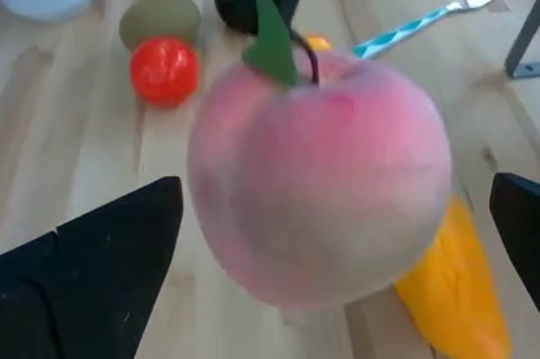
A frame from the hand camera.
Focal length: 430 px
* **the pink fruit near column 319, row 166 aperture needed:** 68 millimetres
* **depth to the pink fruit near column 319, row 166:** 93 millimetres
